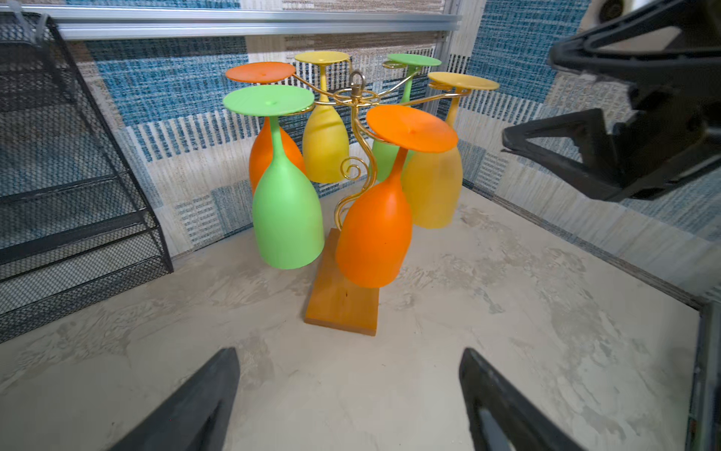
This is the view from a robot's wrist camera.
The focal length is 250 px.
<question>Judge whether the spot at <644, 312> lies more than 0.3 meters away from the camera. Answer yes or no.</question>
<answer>Yes</answer>
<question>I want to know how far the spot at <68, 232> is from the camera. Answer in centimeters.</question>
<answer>Roughly 39.6 centimeters.</answer>
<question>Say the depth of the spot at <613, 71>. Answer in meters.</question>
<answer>0.132 meters or so.</answer>
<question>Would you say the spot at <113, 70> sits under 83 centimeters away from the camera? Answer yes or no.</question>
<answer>Yes</answer>
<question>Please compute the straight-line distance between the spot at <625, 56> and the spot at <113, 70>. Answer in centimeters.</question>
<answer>I get 54.3 centimeters.</answer>
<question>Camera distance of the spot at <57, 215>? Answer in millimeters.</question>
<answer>Somewhere near 392 millimeters.</answer>
